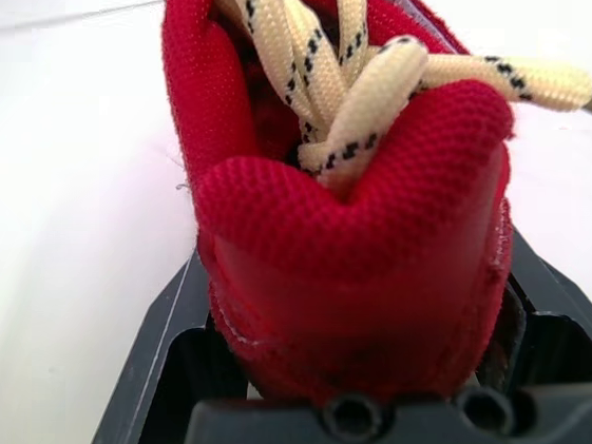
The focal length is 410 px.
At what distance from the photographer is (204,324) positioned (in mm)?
67

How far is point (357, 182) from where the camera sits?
0.056m

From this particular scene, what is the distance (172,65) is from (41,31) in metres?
0.189

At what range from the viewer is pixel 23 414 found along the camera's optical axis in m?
0.095

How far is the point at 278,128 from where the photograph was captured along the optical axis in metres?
0.064

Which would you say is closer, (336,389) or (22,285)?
(336,389)

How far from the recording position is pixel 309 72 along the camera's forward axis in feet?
0.191

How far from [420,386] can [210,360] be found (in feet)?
0.112

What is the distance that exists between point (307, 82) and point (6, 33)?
21.6 centimetres

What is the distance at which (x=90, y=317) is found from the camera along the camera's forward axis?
0.351ft

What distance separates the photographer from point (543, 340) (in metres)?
0.066

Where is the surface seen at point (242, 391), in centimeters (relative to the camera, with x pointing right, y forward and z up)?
(-0.9, 7.3, -3.0)

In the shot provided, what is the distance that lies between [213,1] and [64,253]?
9.1cm

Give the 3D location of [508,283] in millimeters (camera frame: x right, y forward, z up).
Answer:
(36, 69, -10)

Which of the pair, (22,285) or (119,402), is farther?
(22,285)

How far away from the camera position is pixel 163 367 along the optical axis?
0.207ft

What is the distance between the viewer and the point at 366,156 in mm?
55

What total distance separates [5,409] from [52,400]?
1.1cm

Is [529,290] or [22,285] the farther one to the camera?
[22,285]

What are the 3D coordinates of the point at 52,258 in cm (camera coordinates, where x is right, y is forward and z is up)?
(-7.0, 11.9, -1.1)
